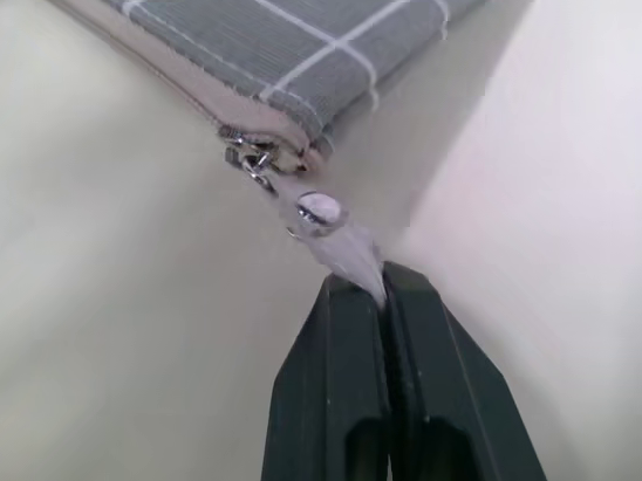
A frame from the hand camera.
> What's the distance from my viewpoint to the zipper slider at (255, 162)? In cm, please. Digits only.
9.7
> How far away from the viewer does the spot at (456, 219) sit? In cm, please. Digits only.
10.8
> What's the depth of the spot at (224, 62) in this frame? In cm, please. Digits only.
9.8
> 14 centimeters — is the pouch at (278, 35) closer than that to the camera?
Yes.
